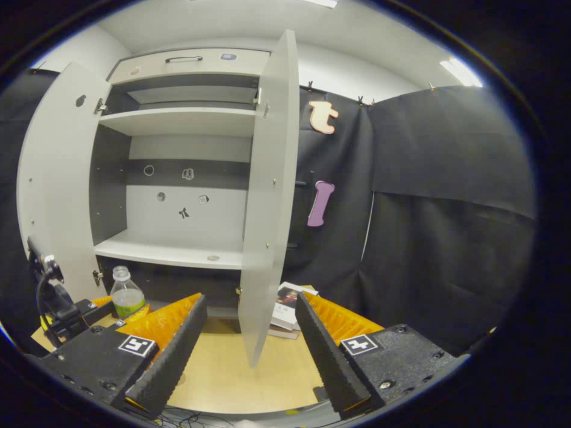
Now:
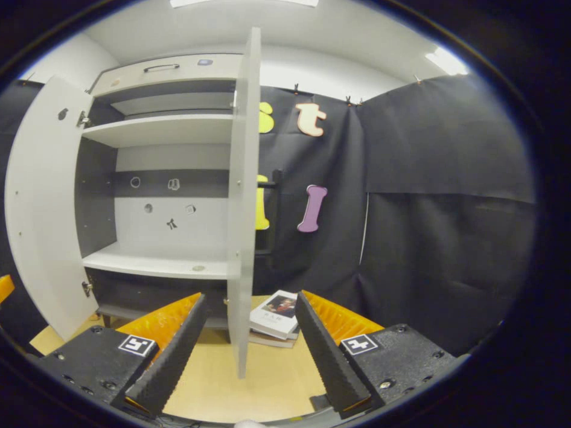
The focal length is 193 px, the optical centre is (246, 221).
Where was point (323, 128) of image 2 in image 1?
[335, 127]
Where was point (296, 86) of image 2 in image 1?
[310, 83]
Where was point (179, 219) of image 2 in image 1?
[191, 208]
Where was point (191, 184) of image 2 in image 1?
[206, 174]
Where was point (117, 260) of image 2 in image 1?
[129, 248]
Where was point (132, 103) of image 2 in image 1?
[149, 92]
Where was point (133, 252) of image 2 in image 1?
[145, 240]
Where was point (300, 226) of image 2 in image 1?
[307, 220]
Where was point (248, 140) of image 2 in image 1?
[289, 140]
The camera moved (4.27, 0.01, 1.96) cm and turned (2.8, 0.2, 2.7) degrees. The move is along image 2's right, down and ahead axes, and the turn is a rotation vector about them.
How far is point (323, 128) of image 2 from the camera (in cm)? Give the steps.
Match in image 1: (335, 127)
Lens distortion: too large to triangulate
Depth by eye ≈ 91.2 cm
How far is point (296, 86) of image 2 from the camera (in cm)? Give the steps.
Match in image 1: (310, 83)
Lens distortion: too large to triangulate
Depth by eye ≈ 87.3 cm
